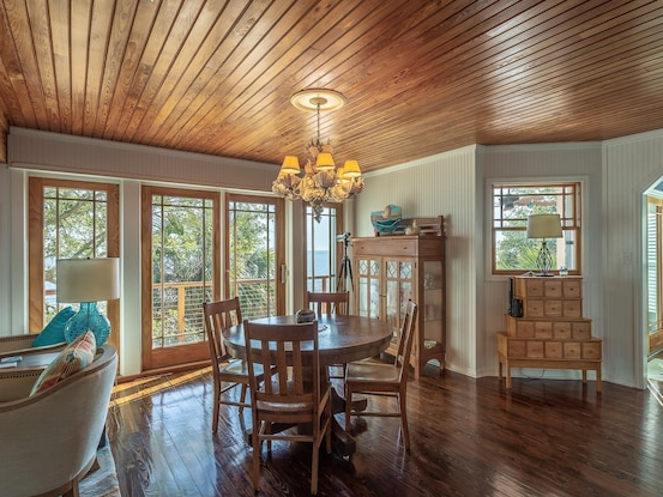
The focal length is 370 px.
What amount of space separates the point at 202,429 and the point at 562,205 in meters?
4.19

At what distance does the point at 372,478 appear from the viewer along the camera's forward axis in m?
2.23

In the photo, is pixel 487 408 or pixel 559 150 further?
pixel 559 150

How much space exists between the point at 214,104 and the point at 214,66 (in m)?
0.66

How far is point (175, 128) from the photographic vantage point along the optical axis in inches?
139

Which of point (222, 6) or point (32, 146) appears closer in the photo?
point (222, 6)

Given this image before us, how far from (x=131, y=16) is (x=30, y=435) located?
198cm

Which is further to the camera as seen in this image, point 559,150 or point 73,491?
point 559,150

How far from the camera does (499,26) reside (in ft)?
6.02

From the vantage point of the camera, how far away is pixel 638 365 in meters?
3.60

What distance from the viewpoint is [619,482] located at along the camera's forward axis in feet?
7.01

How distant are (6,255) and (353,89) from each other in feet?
11.3

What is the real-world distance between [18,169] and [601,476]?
16.9 feet

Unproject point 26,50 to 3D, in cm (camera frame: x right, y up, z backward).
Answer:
(-169, 110, -211)

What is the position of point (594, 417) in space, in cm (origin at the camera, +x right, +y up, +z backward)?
(213, -137, -298)

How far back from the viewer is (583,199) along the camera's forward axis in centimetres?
393

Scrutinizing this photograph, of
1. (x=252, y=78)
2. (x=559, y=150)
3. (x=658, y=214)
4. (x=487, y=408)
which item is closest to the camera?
(x=252, y=78)

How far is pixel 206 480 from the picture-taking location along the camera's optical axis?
2.25 m

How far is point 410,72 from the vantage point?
91.6 inches

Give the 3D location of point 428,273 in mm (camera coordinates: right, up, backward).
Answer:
(1106, -285, -4209)

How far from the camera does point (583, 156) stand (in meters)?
3.90

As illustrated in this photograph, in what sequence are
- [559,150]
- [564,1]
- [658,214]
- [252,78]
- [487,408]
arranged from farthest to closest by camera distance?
[658,214] → [559,150] → [487,408] → [252,78] → [564,1]

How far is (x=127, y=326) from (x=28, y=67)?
2615mm
